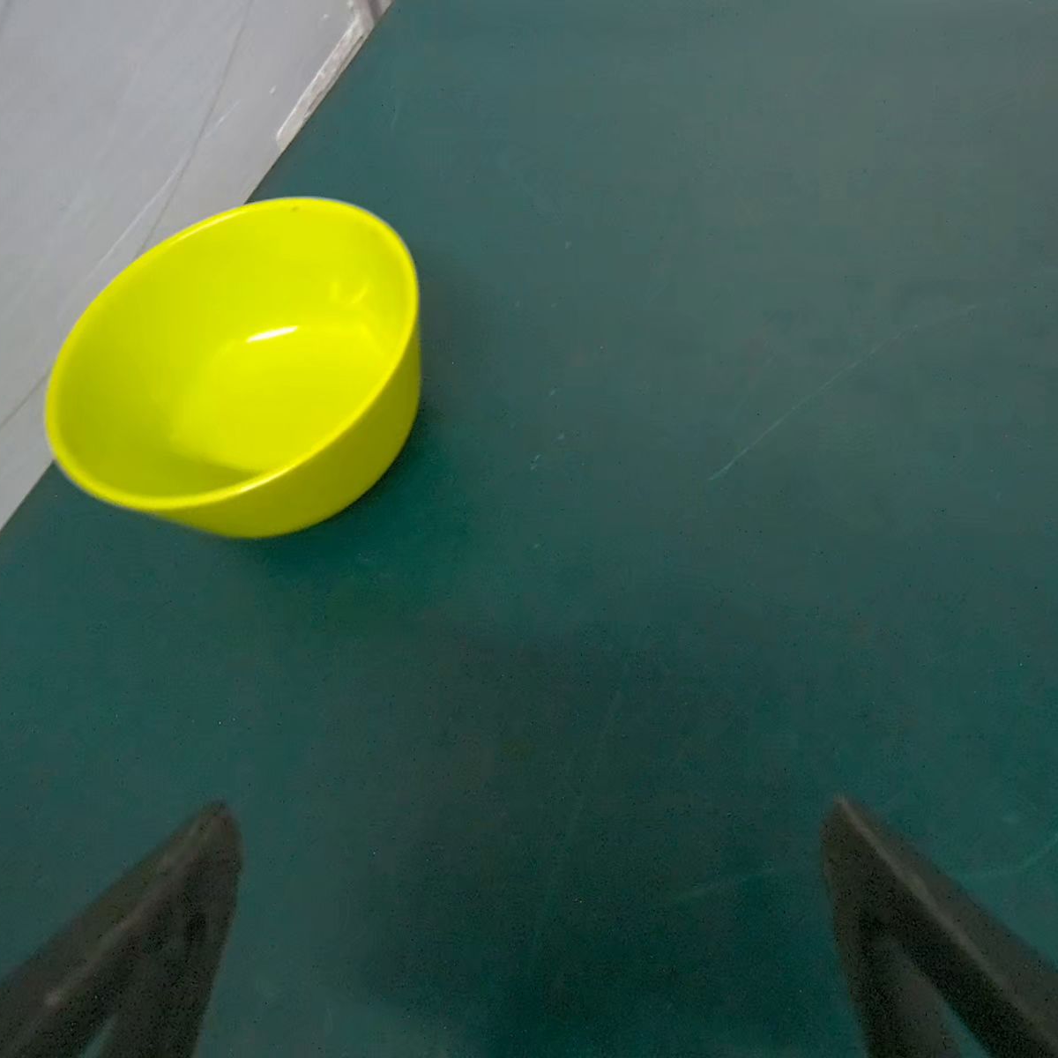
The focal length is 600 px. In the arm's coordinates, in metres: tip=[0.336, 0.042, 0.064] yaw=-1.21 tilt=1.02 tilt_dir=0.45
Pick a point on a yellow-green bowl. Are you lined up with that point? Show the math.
Yellow-green bowl: pixel (234, 383)
Where the gripper would land if lowered straight down: (561, 864)
Error right in the image ≈ -0.116 m
Error up in the image ≈ 0.146 m
Image right, in the arm's axes = (cos(yaw), sin(yaw)) = (cos(-1.21), sin(-1.21)) = (0.353, -0.936)
Image up, in the arm's axes = (-sin(yaw), cos(yaw)) = (0.936, 0.353)
Move = error right × image right + error up × image up = -0.116 × (0.353, -0.936) + 0.146 × (0.936, 0.353) = (0.096, 0.160) m
Goal = tip + move = (0.336, 0.042) + (0.096, 0.160) = (0.432, 0.202) m
Distance to move = √(0.096² + 0.160²) = 0.187 m
Lined up (within 0.02 m)? 0.187 ≥ 0.02, so no
